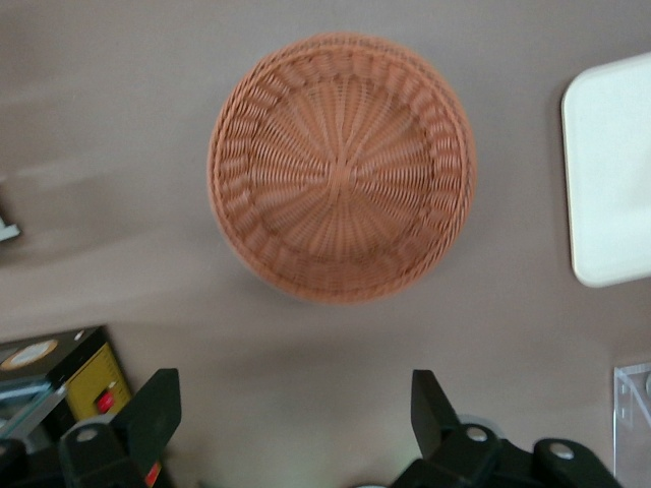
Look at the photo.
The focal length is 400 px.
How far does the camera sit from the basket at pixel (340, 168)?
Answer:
The depth is 47.0 cm.
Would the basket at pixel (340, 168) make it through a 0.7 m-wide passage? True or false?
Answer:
True.
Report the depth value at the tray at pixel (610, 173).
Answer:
Roughly 47.7 cm.
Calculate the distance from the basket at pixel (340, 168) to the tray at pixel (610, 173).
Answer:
~33.0 cm
